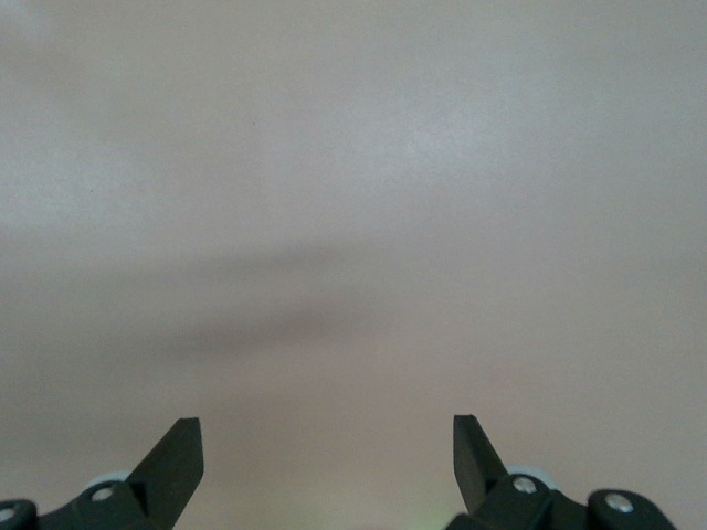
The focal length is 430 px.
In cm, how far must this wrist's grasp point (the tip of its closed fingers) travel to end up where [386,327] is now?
46.9

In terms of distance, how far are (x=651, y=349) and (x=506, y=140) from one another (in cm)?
38.1

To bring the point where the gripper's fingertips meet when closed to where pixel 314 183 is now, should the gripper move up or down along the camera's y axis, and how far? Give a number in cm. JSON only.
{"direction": "up", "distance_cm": 17.4}

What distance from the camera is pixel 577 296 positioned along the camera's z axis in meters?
0.617

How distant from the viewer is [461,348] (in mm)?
634

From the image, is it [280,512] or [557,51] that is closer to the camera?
[557,51]

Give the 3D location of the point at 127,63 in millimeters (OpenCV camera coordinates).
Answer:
(-304, -270, 562)

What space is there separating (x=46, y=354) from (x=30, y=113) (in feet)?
1.146

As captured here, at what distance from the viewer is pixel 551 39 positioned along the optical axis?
0.551 meters

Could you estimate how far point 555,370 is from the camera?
25.17 inches

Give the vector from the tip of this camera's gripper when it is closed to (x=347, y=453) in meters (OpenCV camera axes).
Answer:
(-0.003, 0.233, 0.504)

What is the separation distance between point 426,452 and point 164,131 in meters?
0.609

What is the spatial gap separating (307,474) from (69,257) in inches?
19.11

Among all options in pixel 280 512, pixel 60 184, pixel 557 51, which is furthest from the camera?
pixel 280 512

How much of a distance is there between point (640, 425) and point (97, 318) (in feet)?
2.758

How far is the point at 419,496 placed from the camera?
68.1cm

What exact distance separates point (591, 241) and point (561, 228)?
1.89 inches

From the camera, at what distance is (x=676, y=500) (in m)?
0.679

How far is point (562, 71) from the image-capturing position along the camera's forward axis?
0.559 metres

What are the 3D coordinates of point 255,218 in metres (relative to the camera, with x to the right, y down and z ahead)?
(-0.141, -0.068, 0.600)

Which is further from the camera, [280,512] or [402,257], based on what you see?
[280,512]

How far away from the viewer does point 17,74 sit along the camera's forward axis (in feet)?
1.855

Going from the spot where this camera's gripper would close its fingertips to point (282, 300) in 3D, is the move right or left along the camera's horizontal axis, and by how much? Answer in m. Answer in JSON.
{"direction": "left", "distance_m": 0.097}

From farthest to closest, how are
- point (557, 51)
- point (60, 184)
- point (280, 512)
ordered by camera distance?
point (280, 512)
point (60, 184)
point (557, 51)

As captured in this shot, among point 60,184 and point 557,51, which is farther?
point 60,184

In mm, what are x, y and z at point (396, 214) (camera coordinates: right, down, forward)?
(55, -72, 597)

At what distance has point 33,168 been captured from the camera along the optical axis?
1.932 feet
